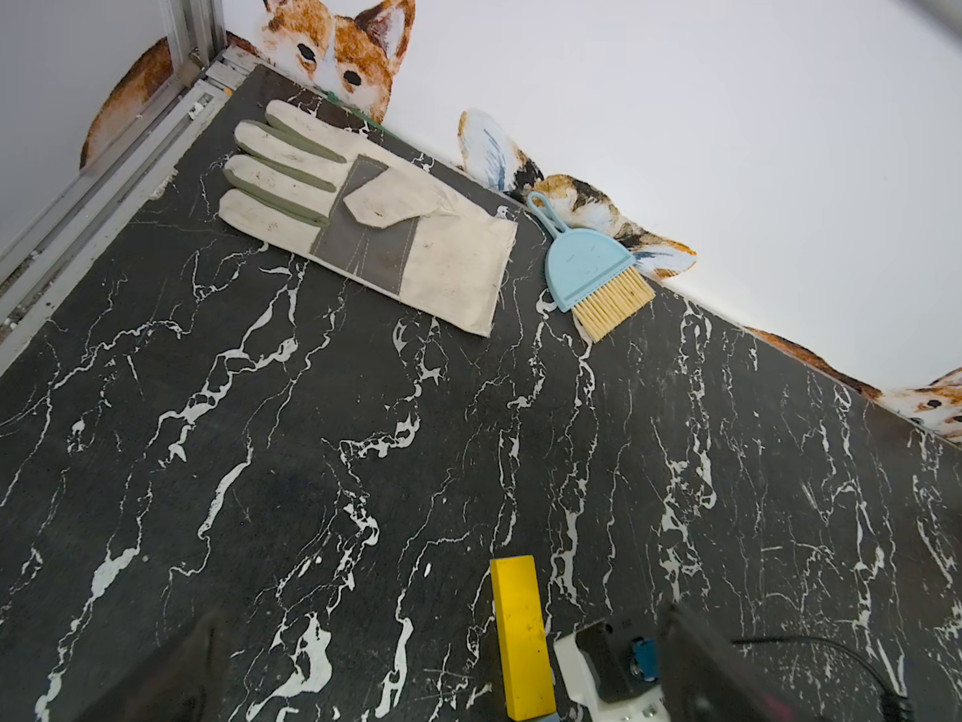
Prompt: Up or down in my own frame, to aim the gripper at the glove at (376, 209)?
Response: up

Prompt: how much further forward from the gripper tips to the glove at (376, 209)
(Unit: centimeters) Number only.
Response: 34.6

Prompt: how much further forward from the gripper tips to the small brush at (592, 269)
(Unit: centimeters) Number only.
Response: 38.2

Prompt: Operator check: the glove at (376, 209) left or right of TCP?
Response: left

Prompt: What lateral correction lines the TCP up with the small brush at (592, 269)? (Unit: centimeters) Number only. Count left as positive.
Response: -14.8

